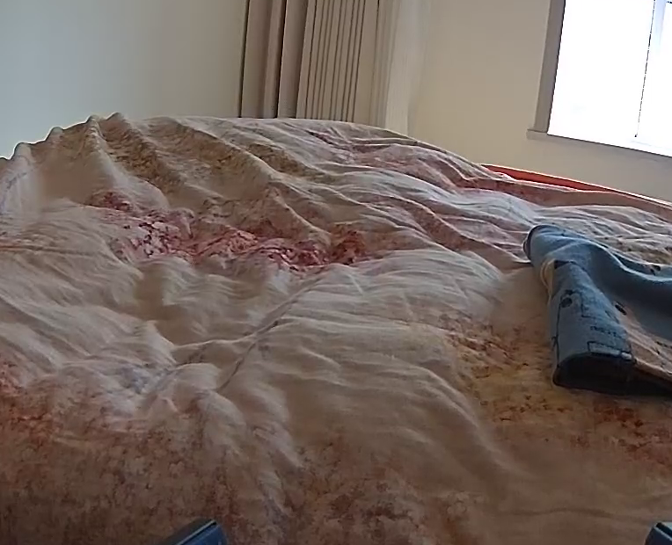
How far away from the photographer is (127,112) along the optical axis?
213.3 centimetres

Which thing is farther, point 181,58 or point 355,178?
point 181,58

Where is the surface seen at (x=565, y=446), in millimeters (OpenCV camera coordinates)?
(92, 70, 246)

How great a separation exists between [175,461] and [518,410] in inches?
5.73

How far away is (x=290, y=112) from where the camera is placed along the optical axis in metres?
2.932

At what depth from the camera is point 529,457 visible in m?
0.244

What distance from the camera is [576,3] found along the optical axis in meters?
3.115

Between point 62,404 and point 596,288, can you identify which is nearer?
point 62,404

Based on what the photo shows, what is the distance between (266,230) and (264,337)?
0.209 meters

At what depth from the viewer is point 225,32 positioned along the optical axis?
2.724m

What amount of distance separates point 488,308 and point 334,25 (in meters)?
2.646

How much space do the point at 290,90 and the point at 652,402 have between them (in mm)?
2805

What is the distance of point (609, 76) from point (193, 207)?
3192 millimetres

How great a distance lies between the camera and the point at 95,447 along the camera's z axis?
0.780 ft

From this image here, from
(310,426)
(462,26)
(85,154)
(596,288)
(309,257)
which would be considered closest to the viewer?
(310,426)

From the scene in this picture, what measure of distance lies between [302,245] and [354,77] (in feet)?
8.073

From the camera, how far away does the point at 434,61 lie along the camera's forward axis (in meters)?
2.836

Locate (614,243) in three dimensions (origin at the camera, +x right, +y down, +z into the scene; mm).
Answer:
(242, -31, 538)

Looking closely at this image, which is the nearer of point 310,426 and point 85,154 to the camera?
point 310,426

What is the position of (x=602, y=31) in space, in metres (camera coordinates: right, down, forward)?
(1.358, -1.341, 3.128)

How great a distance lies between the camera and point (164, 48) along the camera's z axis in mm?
2291

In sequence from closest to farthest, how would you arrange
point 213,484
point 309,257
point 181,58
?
point 213,484, point 309,257, point 181,58

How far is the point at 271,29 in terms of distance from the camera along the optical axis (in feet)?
9.400
